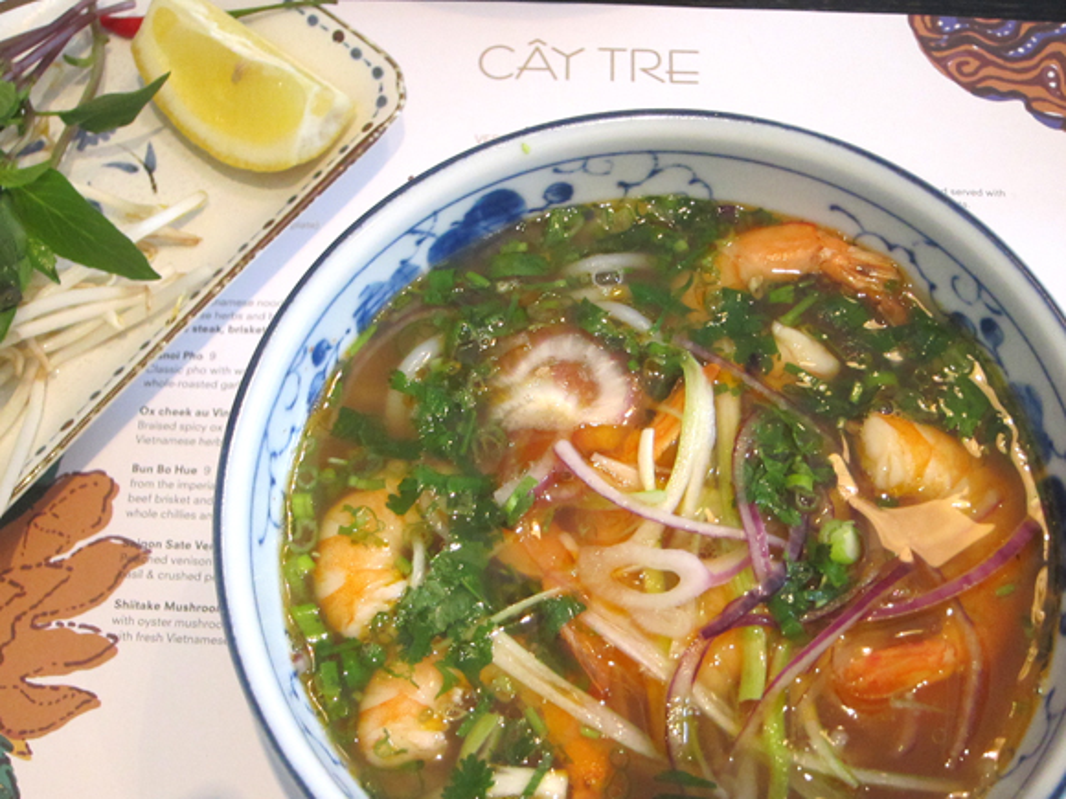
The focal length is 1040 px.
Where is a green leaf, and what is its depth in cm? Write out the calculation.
Position in the image: (76, 228)
Edges: (15, 188), (157, 278)
Size in pixels = sqrt((157 - 15)^2 + (278 - 188)^2) = 168 px
True size ≈ 4.4 cm
Depth = focal length * true size / size in pixels = 1040 * 4.4 / 168 = 27.2 cm
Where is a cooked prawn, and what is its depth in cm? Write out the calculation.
Position in the image: (809, 259)
Edges: (723, 247), (899, 280)
Size in pixels = sqrt((899 - 723)^2 + (280 - 247)^2) = 179 px
True size ≈ 4.3 cm
Depth = focal length * true size / size in pixels = 1040 * 4.3 / 179 = 25.0 cm
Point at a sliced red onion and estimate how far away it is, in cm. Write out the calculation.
Position in the image: (638, 506)
Edges: (555, 452), (782, 546)
Size in pixels = sqrt((782 - 555)^2 + (546 - 452)^2) = 246 px
True size ≈ 5.7 cm
Depth = focal length * true size / size in pixels = 1040 * 5.7 / 246 = 24.1 cm
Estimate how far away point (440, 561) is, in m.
0.240
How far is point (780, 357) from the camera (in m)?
0.254
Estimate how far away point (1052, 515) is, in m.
0.232
